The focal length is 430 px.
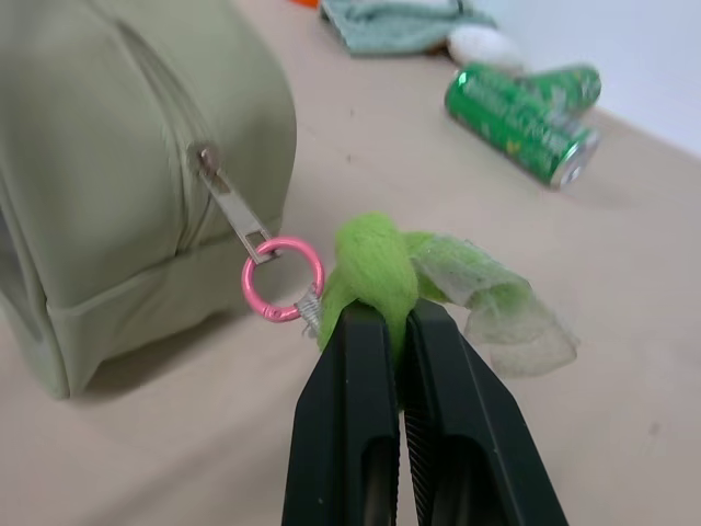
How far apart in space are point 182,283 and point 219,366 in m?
0.06

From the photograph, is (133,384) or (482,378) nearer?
(482,378)

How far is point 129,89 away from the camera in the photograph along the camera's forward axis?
12.2 centimetres

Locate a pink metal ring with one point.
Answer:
(284, 278)

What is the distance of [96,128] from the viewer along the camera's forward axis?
0.12 metres

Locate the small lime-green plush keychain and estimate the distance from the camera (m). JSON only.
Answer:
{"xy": [376, 270], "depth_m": 0.083}

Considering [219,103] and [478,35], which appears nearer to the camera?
[219,103]

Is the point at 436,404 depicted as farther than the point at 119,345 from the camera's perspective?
No

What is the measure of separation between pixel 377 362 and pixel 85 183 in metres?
0.10

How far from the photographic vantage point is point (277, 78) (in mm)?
153

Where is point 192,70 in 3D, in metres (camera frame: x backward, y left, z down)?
(-0.131, 0.047, -0.058)

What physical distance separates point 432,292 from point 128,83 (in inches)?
4.02

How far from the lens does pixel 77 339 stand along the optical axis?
137mm

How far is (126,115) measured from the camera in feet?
0.39

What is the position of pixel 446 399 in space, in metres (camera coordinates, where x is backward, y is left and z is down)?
(-0.064, -0.015, 0.020)

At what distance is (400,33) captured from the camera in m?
0.51

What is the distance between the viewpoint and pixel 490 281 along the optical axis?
0.10 metres

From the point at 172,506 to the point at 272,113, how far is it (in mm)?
149

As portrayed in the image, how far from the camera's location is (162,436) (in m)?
0.18
